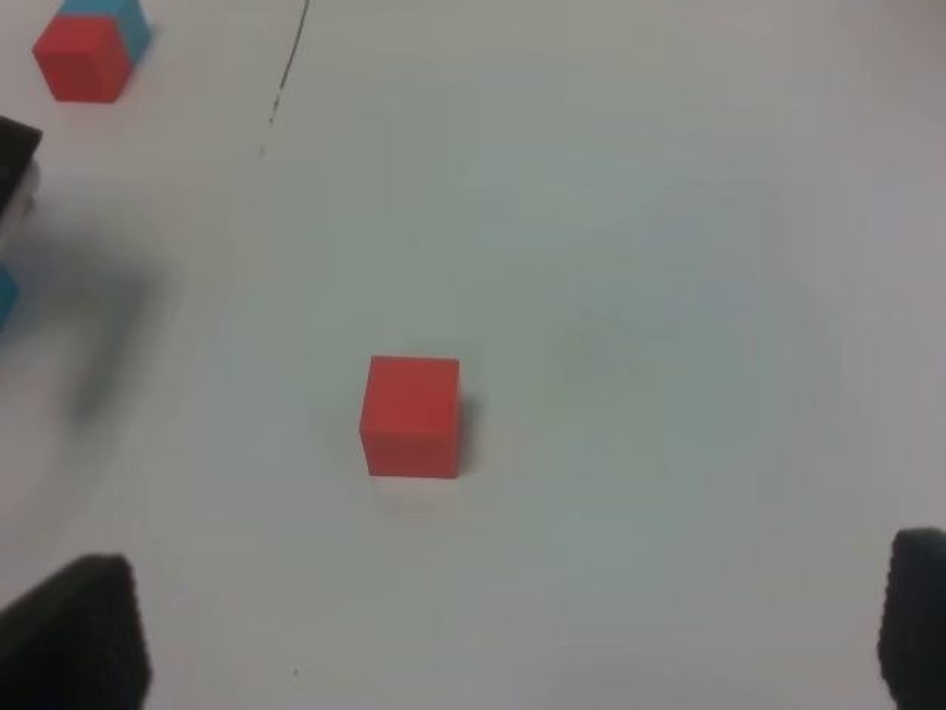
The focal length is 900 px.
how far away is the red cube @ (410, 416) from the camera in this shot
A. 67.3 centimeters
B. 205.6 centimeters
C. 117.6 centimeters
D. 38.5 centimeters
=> D.
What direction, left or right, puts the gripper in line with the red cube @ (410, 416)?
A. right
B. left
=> B.
